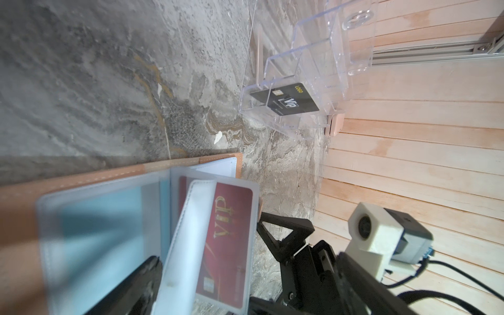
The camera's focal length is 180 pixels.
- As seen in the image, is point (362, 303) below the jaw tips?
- yes
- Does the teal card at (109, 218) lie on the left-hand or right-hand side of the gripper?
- left
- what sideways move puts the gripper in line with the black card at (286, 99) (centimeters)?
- 4.2cm to the right
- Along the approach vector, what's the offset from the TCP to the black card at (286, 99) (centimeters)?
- 13.5cm
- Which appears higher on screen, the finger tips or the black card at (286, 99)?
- the black card at (286, 99)
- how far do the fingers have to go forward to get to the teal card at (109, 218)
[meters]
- 0.011m
